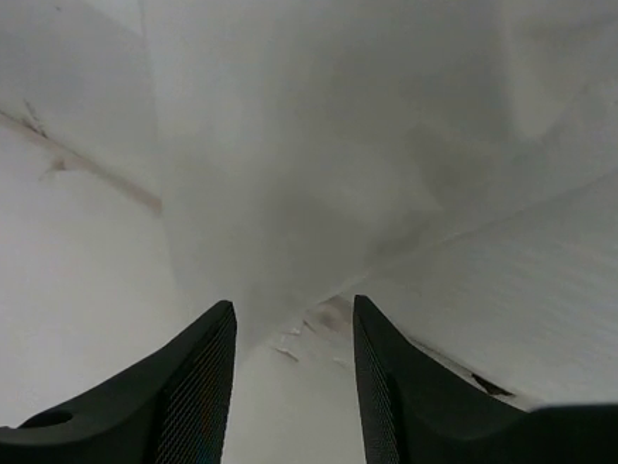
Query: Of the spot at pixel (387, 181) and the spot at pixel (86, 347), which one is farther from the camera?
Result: spot at pixel (86, 347)
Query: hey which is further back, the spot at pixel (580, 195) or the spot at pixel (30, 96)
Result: spot at pixel (30, 96)
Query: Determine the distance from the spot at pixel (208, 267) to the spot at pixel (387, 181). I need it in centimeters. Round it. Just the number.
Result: 8
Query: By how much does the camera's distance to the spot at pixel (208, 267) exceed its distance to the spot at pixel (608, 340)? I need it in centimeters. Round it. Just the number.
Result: 6
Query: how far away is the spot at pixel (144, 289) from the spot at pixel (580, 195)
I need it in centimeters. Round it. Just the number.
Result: 16
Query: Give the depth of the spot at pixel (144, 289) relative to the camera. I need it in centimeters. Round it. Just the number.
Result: 21
